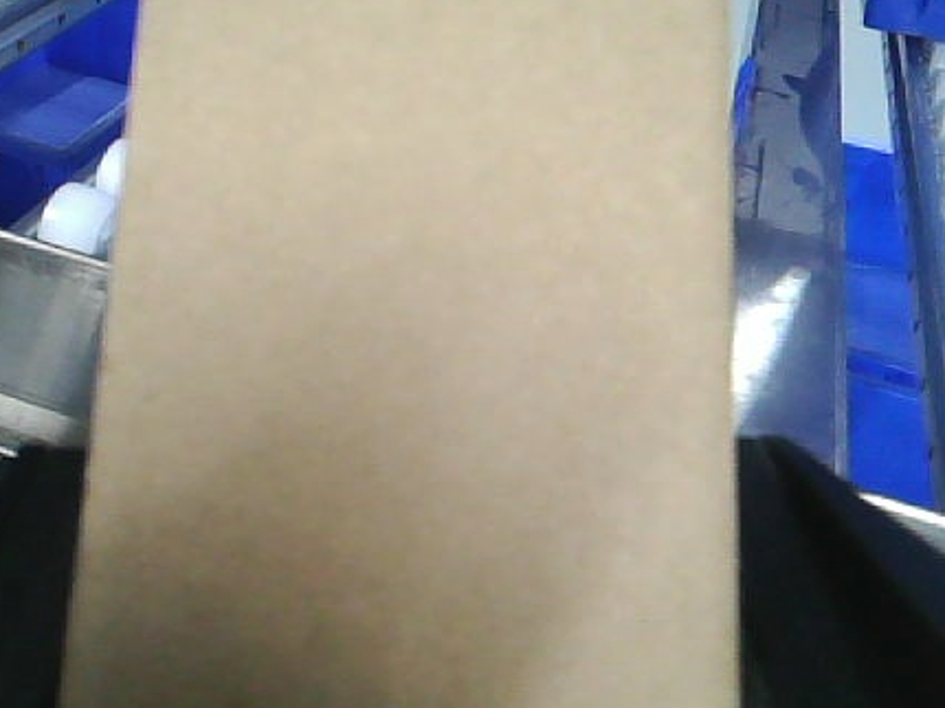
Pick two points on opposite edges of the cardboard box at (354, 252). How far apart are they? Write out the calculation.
Actual size ~ 4.9 cm
Edges: (115, 252), (730, 252)
Size in pixels = 730 - 115 = 615 px
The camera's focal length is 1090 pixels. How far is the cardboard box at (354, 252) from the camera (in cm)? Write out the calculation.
Depth = focal length * actual size / size in pixels = 1090 * 4.9 / 615 = 8.7 cm
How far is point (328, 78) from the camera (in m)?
0.088
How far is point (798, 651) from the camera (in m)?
0.081
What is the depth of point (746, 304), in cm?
35.6
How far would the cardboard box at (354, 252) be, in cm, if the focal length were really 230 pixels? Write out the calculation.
Depth = focal length * actual size / size in pixels = 230 * 4.9 / 615 = 1.8 cm
